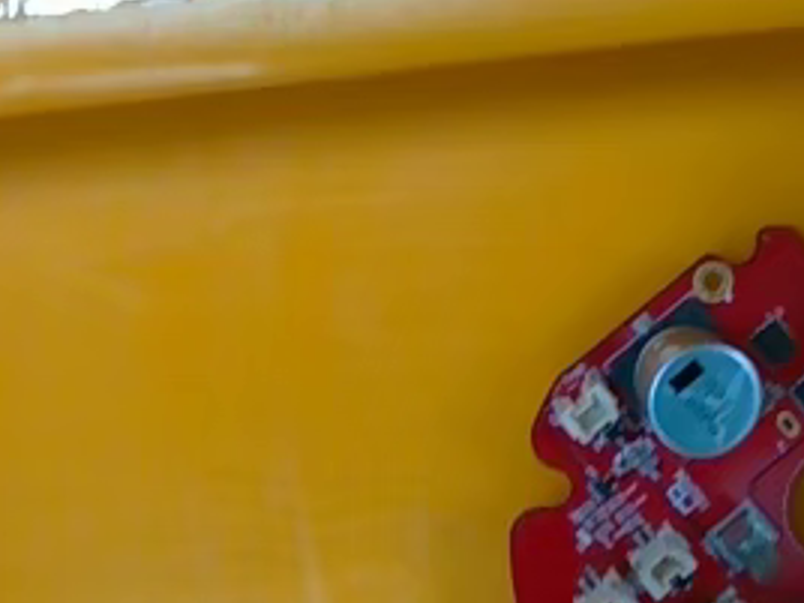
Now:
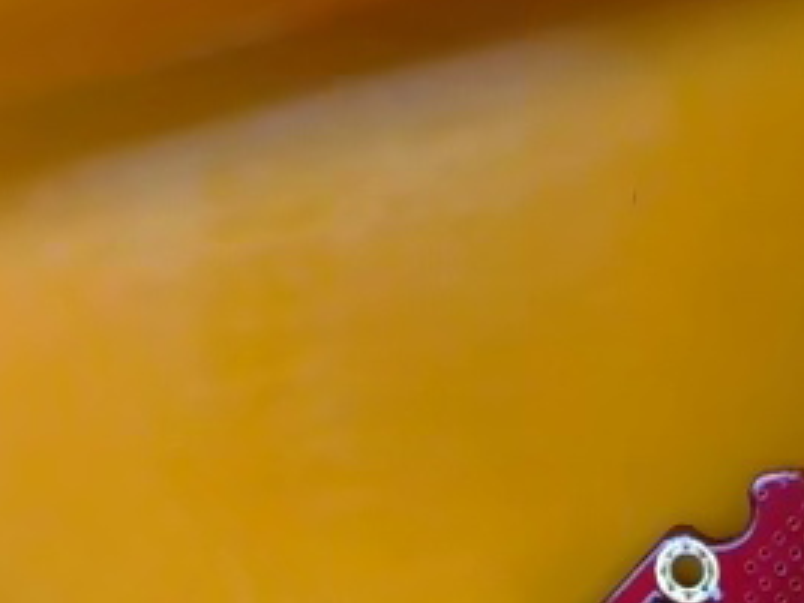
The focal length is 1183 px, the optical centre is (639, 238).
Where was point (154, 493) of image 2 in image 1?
[236, 352]
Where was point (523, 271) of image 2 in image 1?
[489, 242]
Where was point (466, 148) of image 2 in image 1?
[465, 165]
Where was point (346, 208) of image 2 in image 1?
[386, 192]
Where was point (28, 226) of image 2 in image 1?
[179, 177]
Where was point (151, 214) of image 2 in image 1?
[261, 180]
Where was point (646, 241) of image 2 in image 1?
[565, 234]
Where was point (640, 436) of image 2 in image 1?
[546, 349]
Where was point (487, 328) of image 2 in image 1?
[462, 274]
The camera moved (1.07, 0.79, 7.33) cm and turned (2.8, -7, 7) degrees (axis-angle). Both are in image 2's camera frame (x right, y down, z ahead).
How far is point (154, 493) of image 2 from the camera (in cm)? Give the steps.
Match in image 1: (236, 352)
Lens distortion: small
Without the rotation = (236, 352) rotated by (-2.8, 7, -7) degrees = (409, 444)
Shift in x = 409 − 154 = 255 px
Pixels from centre = 409 − 639 = -230 px
Depth = (focal length × move right − pixels from centre × move ahead) / shift = (1183 × 1.07 − (-230) × 7.33) / 255 = (1265.81 − (-1685.9)) / 255 = 2951.71 / 255 = 11.6 cm
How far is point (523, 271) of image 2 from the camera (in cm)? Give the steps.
Match in image 1: (489, 242)
Lens distortion: small
Without the rotation = (489, 242) rotated by (-2.8, 7, -7) degrees = (639, 309)
Shift in x = 639 − 523 = 116 px
Pixels from centre = 639 − 639 = 0 px
Depth = (focal length × move right − pixels from centre × move ahead) / shift = (1183 × 1.07 − 0 × 7.33) / 116 = (1265.81 − 0) / 116 = 1265.81 / 116 = 10.9 cm
